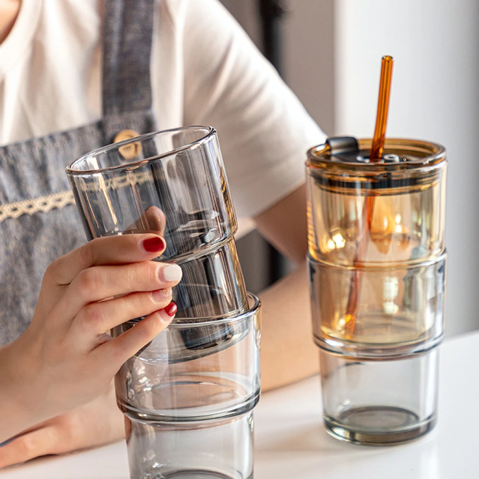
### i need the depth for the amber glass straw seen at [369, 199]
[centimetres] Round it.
That's 58 centimetres.

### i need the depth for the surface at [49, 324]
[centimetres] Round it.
That's 56 centimetres.

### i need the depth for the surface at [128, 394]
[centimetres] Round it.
That's 55 centimetres.

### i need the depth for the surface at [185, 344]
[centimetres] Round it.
That's 53 centimetres.

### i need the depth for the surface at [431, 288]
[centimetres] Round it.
That's 61 centimetres.

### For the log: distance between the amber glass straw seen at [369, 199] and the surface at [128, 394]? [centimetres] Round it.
Best guess: 17 centimetres.

